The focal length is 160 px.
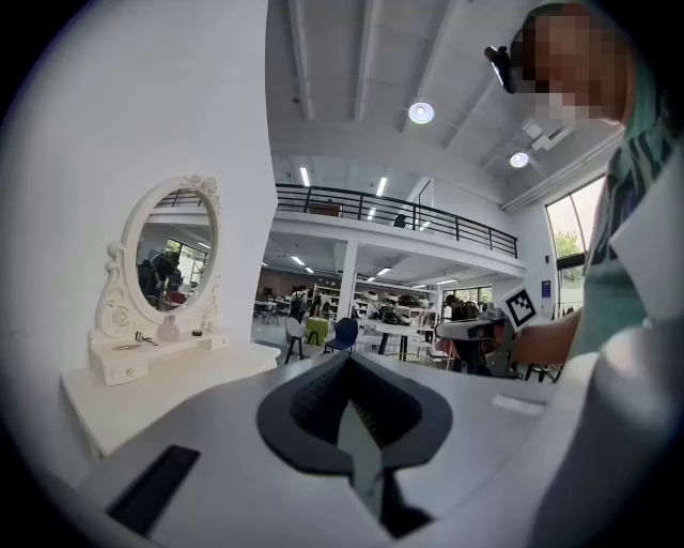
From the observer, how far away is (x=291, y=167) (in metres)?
4.750

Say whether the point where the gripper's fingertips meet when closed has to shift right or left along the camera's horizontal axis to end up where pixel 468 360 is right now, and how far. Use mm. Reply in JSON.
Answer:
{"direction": "right", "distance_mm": 255}

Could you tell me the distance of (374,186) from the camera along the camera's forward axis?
5205 mm

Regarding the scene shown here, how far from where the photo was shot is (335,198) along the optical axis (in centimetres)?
372.8

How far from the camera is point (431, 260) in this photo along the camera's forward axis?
3956 mm

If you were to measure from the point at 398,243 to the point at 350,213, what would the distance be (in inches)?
50.50

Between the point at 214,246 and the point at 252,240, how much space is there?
43.9 centimetres

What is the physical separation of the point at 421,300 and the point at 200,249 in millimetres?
3765

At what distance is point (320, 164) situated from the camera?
4613mm

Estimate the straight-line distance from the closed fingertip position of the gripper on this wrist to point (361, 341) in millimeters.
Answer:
3671

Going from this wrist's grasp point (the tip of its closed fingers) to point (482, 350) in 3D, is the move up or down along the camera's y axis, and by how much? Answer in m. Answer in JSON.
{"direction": "down", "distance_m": 0.097}

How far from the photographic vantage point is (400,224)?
3.805m

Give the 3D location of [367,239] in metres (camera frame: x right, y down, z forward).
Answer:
(0.499, -0.723, 3.329)

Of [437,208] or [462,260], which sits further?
[437,208]

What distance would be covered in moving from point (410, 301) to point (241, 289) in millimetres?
3254

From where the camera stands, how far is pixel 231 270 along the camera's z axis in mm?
963

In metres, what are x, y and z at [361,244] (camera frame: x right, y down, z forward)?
(0.393, -0.620, 3.397)

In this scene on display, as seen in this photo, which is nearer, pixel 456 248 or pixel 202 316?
pixel 202 316

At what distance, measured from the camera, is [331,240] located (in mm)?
3444

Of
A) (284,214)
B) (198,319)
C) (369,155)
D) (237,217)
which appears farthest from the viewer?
(369,155)

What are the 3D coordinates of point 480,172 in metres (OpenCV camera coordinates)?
(4.431, -3.262, 3.778)

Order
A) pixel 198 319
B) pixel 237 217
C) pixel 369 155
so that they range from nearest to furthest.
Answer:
pixel 198 319 → pixel 237 217 → pixel 369 155

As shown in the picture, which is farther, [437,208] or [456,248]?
[437,208]

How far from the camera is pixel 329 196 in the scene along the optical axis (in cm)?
368.6

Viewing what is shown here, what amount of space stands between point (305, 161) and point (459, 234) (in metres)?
5.043

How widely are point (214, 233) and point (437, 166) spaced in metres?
5.609

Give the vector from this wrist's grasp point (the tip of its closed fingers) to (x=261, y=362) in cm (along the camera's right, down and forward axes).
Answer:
(-44.0, 41.5, 62.6)
